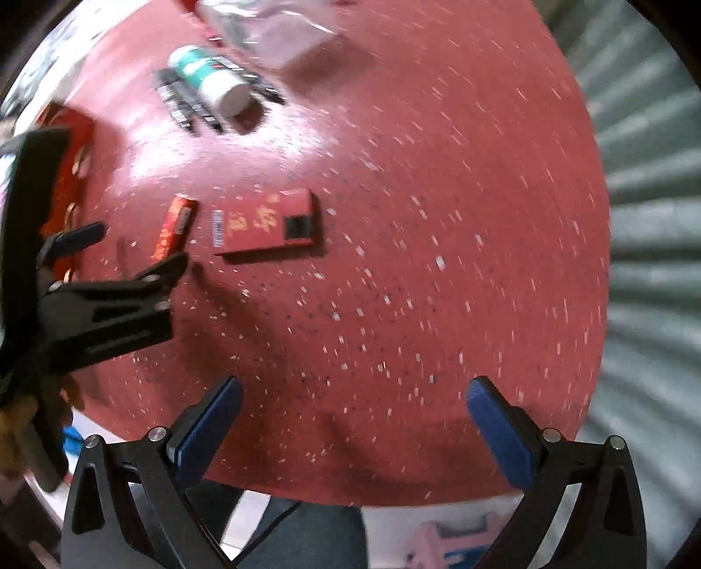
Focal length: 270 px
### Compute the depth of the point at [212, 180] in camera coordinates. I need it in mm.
165

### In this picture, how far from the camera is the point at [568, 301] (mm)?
159

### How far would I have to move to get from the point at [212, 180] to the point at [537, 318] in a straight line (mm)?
257

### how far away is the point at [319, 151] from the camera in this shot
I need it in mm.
158

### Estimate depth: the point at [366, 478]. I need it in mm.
187

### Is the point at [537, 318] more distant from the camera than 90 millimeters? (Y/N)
Y.

